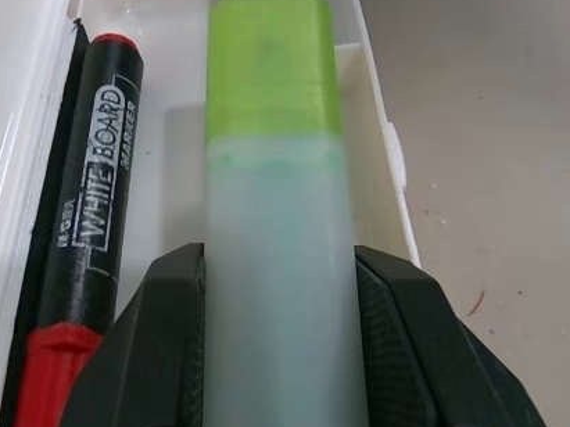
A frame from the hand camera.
Report the point-to-point distance between the red marker @ (82, 273) and the open pencil case @ (142, 0). Answer in millimeters.
109 mm
Range to the green highlighter @ (273, 239) (millimeters)?
90 mm
Estimate how far from the lens the red marker @ (82, 273) is. Answer in millimeters.
122 mm
When you look at this photo, can you tell me which of the two, the open pencil case @ (142, 0) or the spot at pixel (229, 53), is positioned farther away from the camera that took it?
The open pencil case @ (142, 0)
Looking at this photo, what's the depth of the spot at pixel (90, 322) (millimeters)?
117 mm
